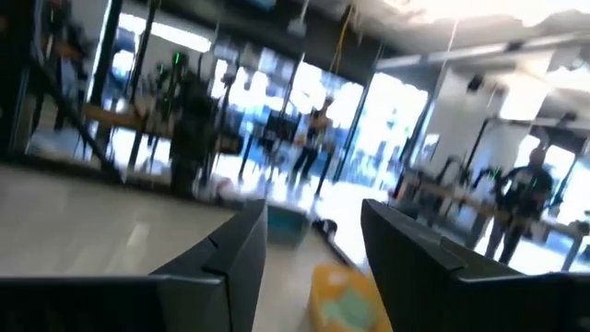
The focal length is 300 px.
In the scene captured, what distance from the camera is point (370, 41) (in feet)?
15.119

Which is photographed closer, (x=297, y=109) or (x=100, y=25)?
(x=100, y=25)

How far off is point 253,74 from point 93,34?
1.876 meters

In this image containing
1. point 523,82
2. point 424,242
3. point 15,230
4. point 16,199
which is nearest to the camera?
point 424,242

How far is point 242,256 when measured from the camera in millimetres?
69

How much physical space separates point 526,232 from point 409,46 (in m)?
3.107

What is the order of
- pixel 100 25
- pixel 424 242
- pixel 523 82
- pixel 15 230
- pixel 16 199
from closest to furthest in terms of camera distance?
pixel 424 242, pixel 15 230, pixel 16 199, pixel 100 25, pixel 523 82

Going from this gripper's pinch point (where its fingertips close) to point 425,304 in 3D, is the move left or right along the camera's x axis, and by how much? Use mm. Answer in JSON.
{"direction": "right", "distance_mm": 19}

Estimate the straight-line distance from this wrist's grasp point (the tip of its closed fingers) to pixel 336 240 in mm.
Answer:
657

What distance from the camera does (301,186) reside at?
4.554 meters

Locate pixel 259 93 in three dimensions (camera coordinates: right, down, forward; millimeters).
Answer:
(-467, -982, 4218)

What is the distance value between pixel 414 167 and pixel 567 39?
2057 millimetres

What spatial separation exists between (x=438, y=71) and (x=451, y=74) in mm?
289

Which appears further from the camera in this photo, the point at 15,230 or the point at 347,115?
the point at 347,115

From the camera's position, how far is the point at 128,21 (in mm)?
3333

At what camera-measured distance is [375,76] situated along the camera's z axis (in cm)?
464.5

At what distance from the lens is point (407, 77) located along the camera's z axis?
476.2cm

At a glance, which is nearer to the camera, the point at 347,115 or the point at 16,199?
the point at 16,199

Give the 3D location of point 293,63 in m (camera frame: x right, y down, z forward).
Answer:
(0.013, -1.436, 4.288)

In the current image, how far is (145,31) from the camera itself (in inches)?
133.63

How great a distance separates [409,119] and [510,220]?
90.85 inches

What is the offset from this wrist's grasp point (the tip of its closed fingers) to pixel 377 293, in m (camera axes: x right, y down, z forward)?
(0.116, 0.177, 0.336)

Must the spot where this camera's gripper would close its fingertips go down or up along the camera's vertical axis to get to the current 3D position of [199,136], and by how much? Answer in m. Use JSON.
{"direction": "up", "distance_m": 0.068}

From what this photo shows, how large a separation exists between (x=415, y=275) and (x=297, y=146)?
4.387 m

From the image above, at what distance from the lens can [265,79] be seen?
4.210 metres

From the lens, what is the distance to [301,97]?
4389 millimetres

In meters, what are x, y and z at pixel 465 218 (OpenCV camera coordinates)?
(1.848, 0.587, 3.184)
